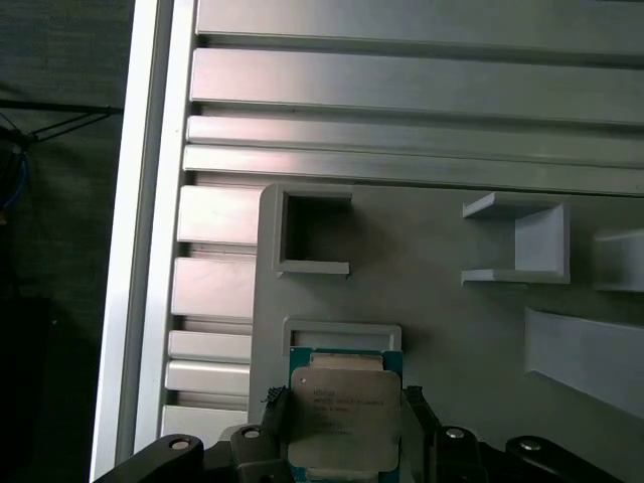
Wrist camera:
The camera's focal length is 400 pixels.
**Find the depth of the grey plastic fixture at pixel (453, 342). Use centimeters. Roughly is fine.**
The camera is 20 cm from the grey plastic fixture at pixel (453, 342).

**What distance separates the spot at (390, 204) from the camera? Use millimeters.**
212 mm.

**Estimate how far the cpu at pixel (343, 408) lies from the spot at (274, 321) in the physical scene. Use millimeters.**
Approximately 69 mm.

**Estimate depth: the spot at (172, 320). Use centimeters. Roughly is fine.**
22 cm.

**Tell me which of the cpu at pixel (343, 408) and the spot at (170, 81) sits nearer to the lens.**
The cpu at pixel (343, 408).

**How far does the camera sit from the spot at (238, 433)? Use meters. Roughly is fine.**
0.11 m or so.

